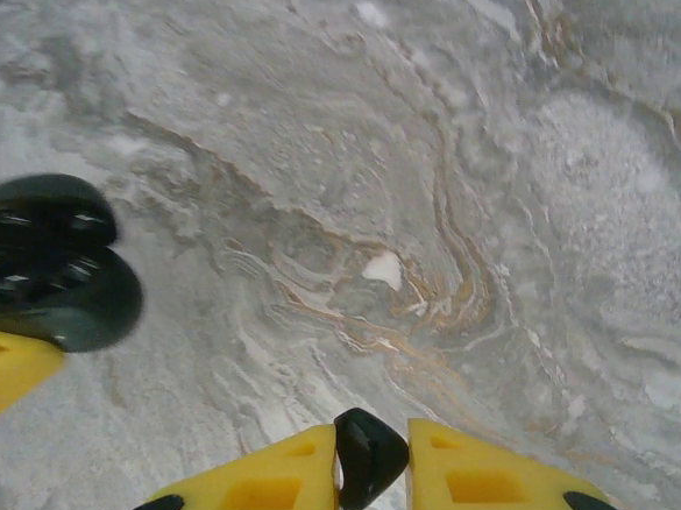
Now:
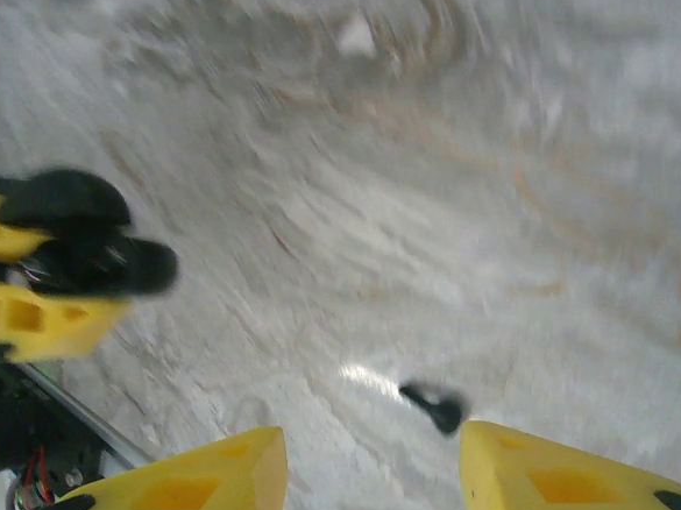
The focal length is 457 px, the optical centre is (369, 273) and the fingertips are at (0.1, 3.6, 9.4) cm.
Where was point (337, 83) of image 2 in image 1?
[353, 302]
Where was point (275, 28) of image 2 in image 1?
[300, 230]
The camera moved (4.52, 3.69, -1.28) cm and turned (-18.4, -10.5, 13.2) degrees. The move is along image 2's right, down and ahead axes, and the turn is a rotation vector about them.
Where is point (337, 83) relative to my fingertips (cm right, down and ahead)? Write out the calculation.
Same point in image 1: (353, 302)
Lens distortion: small
Without the rotation = (353, 302) rotated by (18.4, 10.5, -13.2) degrees = (428, 146)
Disparity in x = 428 - 337 = 91 px
Pixels from centre = 428 - 369 = 59 px
Depth = (focal length * move right - pixels from centre * move ahead) / disparity = (457 * 4.52 - 59 * (-1.28)) / 91 = (2065.64 - (-75.52)) / 91 = 2141.16 / 91 = 23.5 cm
Right of the camera = (x - centre x) * depth / focal length = (337 - 369) * 23.5 / 457 = -1.6 cm
Down from the camera = (y - centre y) * depth / focal length = (83 - 273) * 23.5 / 457 = -9.8 cm
Offset = (right, down, depth) - fingertips = (-1.6, -9.8, 23.5) - (0.1, 3.6, 9.4) = (-1.7, -13.4, 14.1) cm
Is that point where the fingertips would close? no
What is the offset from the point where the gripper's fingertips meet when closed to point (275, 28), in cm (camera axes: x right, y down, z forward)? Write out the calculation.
Same point in image 1: (300, 230)
Lens distortion: small
Without the rotation = (300, 230) rotated by (18.4, 10.5, -13.2) degrees = (356, 83)
Disparity in x = 356 - 275 = 81 px
Pixels from centre = 356 - 369 = -13 px
Depth = (focal length * move right - pixels from centre * move ahead) / disparity = (457 * 4.52 - (-13) * (-1.28)) / 81 = (2065.64 - 16.64) / 81 = 2049 / 81 = 25.3 cm
Right of the camera ~ -5.3 cm
Down from the camera ~ -13.7 cm
Offset = (right, down, depth) - fingertips = (-5.3, -13.7, 25.3) - (0.1, 3.6, 9.4) = (-5.4, -17.3, 15.9) cm
Is that point where the fingertips would close? no
